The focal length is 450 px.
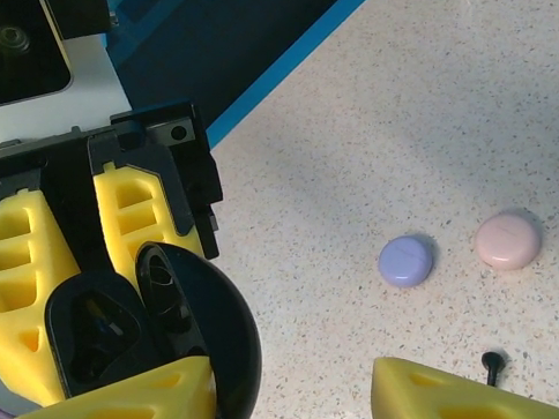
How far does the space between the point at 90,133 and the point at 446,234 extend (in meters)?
0.344

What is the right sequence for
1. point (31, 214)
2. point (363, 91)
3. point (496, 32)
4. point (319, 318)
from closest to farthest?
1. point (31, 214)
2. point (319, 318)
3. point (496, 32)
4. point (363, 91)

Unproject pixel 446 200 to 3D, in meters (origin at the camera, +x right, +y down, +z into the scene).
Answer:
(0.163, -0.009, 0.438)

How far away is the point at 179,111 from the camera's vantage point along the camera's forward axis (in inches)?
7.01

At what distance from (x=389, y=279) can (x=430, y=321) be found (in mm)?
51

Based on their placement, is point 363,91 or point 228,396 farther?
point 363,91

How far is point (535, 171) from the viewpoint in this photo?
40.1 centimetres

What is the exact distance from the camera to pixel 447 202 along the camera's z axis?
436mm

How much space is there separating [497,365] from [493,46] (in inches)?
13.98

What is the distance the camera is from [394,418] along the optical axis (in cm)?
7.5

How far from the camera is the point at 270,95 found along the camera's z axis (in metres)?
0.713

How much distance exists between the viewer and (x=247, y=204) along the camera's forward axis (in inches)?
23.85

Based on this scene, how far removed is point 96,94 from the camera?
16.9cm

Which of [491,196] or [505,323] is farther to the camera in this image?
[491,196]

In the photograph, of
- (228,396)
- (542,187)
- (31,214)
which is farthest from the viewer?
(542,187)

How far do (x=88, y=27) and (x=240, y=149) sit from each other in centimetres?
54.2

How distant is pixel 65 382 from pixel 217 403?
34 millimetres

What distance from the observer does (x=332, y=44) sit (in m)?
0.689

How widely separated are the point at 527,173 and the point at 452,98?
0.136 m

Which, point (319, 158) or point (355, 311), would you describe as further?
point (319, 158)

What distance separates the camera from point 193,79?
0.739 metres

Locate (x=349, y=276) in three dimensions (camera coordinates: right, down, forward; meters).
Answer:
(0.071, 0.068, 0.457)

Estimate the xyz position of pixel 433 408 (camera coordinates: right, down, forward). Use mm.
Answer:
(23, 30, 68)
